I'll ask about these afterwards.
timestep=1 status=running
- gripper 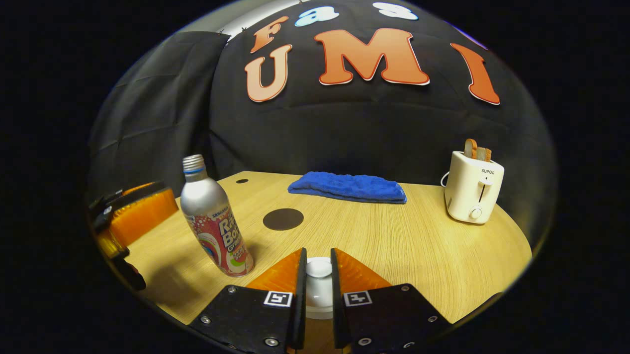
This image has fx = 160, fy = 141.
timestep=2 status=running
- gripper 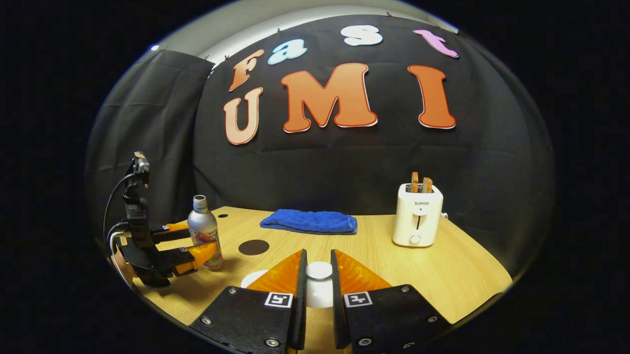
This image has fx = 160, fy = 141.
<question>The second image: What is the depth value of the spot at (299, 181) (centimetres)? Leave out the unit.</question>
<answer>64.5</answer>
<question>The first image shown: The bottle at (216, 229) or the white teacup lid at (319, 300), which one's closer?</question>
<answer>white teacup lid</answer>
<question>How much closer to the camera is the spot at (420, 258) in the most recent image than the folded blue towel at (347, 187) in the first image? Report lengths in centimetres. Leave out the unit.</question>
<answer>17.8</answer>
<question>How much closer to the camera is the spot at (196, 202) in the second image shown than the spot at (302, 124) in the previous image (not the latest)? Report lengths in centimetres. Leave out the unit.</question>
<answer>34.7</answer>
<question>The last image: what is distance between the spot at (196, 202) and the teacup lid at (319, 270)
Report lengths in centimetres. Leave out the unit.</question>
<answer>24.5</answer>
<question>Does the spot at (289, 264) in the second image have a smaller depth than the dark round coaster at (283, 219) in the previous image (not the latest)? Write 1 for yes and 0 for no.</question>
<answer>1</answer>
